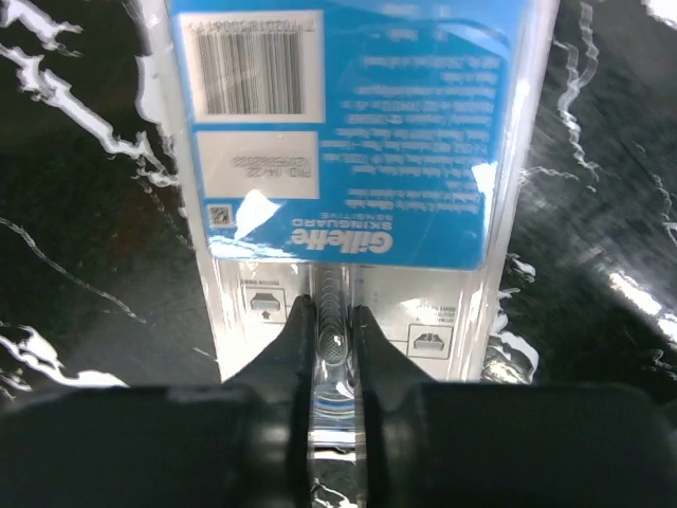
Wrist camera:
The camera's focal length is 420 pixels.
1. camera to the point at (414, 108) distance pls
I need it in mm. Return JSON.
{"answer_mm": 101}
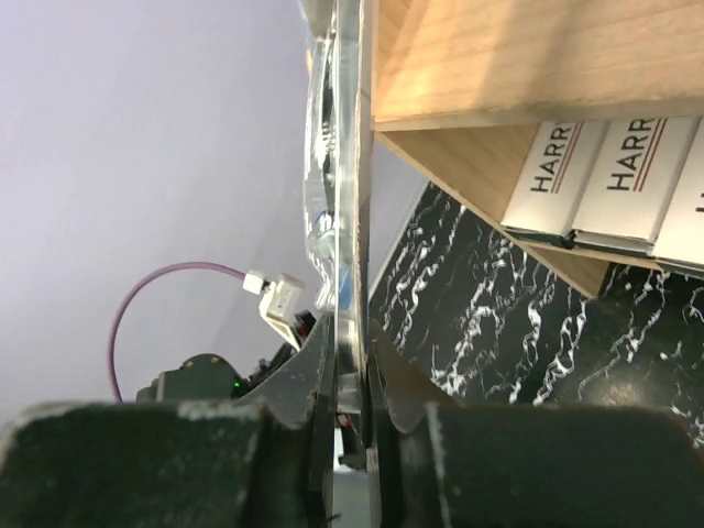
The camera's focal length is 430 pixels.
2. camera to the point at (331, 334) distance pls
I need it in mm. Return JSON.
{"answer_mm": 119}
